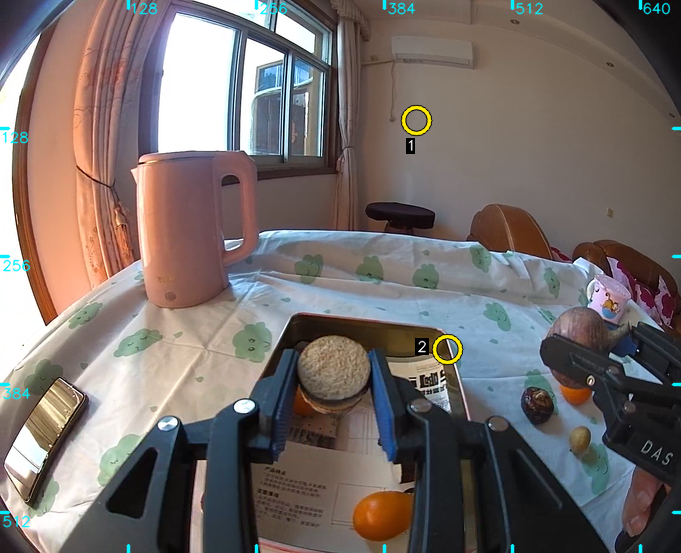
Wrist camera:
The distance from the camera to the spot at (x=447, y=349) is 210 millimetres.
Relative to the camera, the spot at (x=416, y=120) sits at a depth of 2001 millimetres.
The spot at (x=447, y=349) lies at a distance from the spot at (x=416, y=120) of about 2552 millimetres.
